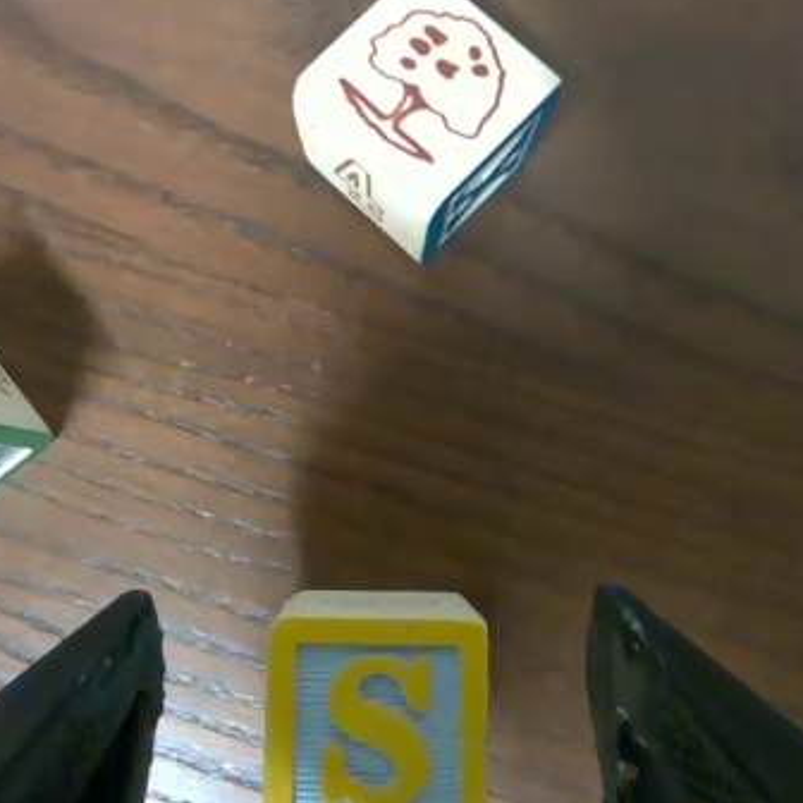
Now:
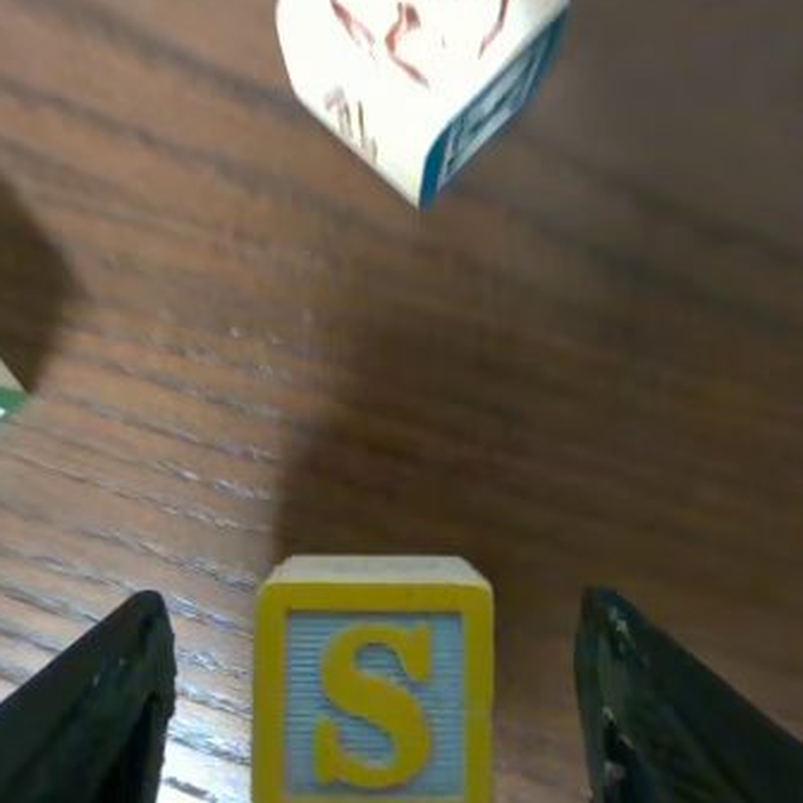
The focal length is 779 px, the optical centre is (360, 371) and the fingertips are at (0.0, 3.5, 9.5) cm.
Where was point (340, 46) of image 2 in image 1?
[352, 124]
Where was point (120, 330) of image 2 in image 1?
[142, 377]
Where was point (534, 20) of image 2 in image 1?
[527, 100]
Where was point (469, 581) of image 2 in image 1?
[466, 618]
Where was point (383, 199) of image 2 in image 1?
[388, 256]
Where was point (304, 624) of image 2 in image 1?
[313, 657]
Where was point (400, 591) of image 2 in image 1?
[402, 626]
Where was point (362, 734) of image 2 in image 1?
[366, 760]
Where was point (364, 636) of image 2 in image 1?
[368, 668]
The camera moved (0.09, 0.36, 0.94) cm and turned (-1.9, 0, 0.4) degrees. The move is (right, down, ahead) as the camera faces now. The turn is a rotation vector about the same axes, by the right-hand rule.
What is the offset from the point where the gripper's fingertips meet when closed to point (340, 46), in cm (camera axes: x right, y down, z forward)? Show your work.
In image 1: (352, 124)
Lens distortion: small
Without the rotation = (352, 124) rotated by (1.9, 0, -0.4) degrees = (350, 95)
Shift in y = 95 − 46 = 49 px
Pixels from centre = 95 − 371 = -276 px
Depth = (focal length × move down − pixels from centre × move ahead) / shift = (779 × 0.36 − (-276) × 0.94) / 49 = (280.44 − (-259.44)) / 49 = 539.88 / 49 = 11.0 cm
Right of the camera = (x − centre x) × depth / focal length = (340 − 360) × 11.0 / 779 = -0.3 cm
Down from the camera = (y − centre y) × depth / focal length = (46 − 371) × 11.0 / 779 = -4.6 cm
Offset = (right, down, depth) − fingertips = (-0.3, -4.6, 11.0) − (0.0, 3.5, 9.5) = (-0.3, -8.1, 1.5) cm
Between the fingers? no
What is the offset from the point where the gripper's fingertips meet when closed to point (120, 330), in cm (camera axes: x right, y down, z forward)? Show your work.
In image 1: (142, 377)
Lens distortion: small
Without the rotation = (142, 377) rotated by (1.9, 0, -0.4) degrees = (142, 353)
Shift in y = 353 − 330 = 23 px
Pixels from centre = 353 − 371 = -18 px
Depth = (focal length × move down − pixels from centre × move ahead) / shift = (779 × 0.36 − (-18) × 0.94) / 23 = (280.44 − (-16.92)) / 23 = 297.36 / 23 = 12.9 cm
Right of the camera = (x − centre x) × depth / focal length = (120 − 360) × 12.9 / 779 = -4.0 cm
Down from the camera = (y − centre y) × depth / focal length = (330 − 371) × 12.9 / 779 = -0.7 cm
Offset = (right, down, depth) − fingertips = (-4.0, -0.7, 12.9) − (0.0, 3.5, 9.5) = (-4.0, -4.2, 3.4) cm
Between the fingers? no
